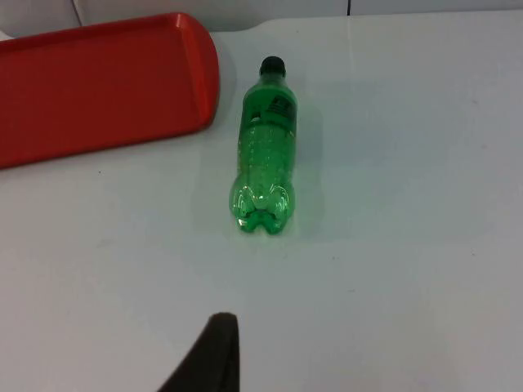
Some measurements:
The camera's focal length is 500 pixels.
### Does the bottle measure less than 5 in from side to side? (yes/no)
yes

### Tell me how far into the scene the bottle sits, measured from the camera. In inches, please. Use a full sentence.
The distance between the lens and the bottle is 17.9 in.

